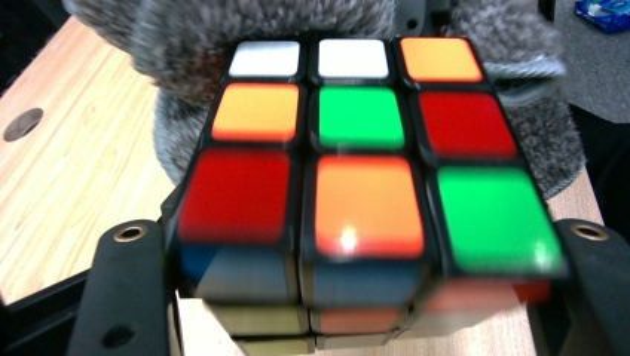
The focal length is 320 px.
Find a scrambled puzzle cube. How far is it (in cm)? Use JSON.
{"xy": [366, 233], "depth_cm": 5.9}
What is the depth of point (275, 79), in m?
0.081
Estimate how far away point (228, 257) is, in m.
0.060
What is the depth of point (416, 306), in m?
0.070
